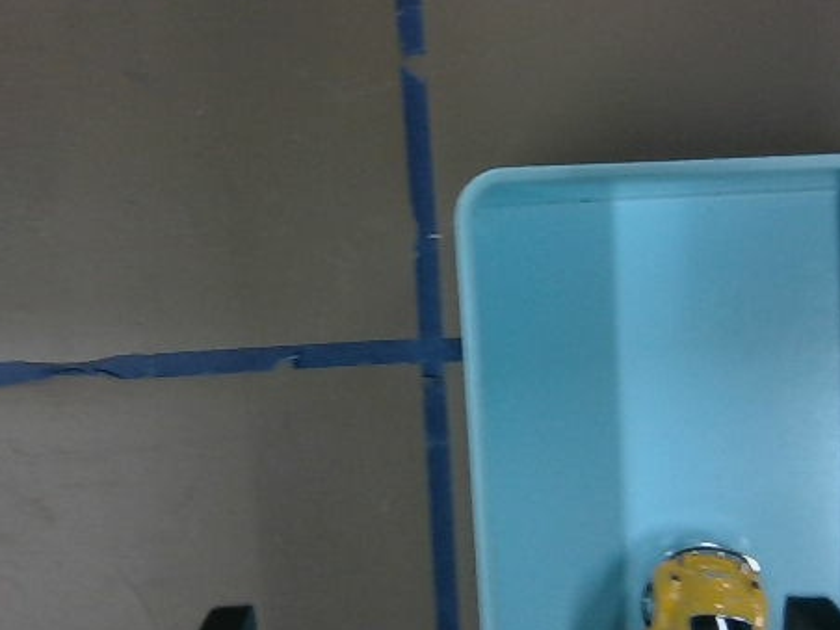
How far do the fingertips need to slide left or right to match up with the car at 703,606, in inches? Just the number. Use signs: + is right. 3.5
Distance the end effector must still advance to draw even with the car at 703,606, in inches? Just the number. 7.0
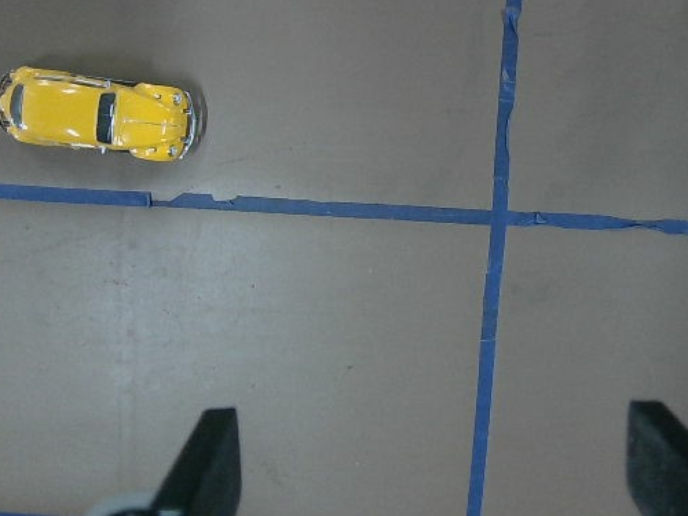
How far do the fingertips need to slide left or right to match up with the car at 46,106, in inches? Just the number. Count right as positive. -8.4
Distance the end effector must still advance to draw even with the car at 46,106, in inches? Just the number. 9.0
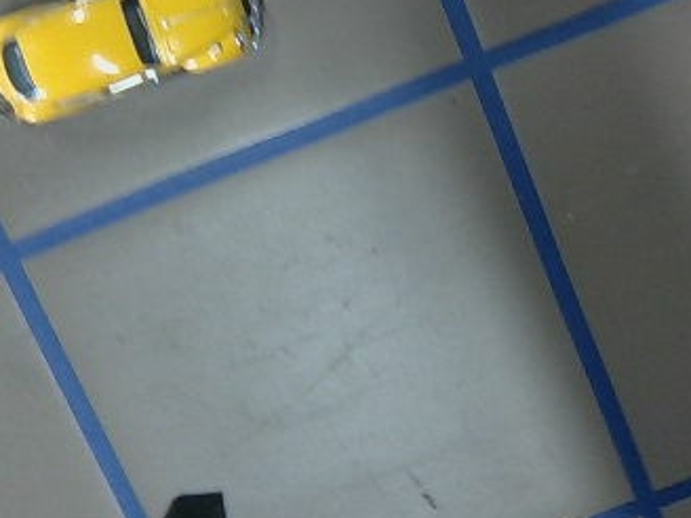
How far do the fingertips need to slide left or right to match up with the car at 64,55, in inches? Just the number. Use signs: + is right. -6.7
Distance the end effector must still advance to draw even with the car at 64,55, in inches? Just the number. 10.2
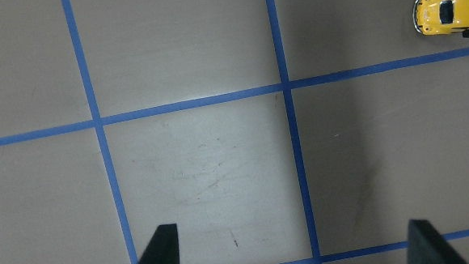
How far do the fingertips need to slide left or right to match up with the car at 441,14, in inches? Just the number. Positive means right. 7.4
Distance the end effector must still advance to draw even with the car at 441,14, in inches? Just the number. 10.7
